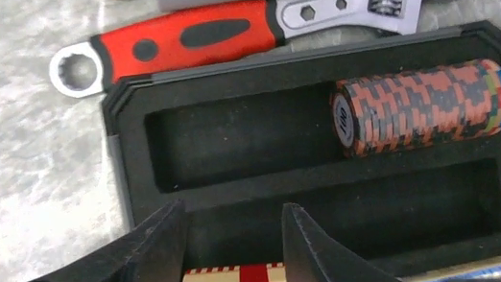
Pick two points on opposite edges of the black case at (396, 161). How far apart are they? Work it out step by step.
Actual size ≈ 11.9 cm
Edges: (374, 41), (417, 273)
Size in pixels = sqrt((417 - 374)^2 + (273 - 41)^2) = 236 px
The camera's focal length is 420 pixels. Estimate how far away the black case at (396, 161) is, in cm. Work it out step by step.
Distance = focal length * actual size / size in pixels = 420 * 11.9 / 236 = 21.2 cm
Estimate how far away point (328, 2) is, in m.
0.24
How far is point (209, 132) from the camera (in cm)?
22.4
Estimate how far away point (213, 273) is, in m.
0.20
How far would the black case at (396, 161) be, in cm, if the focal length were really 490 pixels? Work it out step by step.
Distance = focal length * actual size / size in pixels = 490 * 11.9 / 236 = 24.7 cm
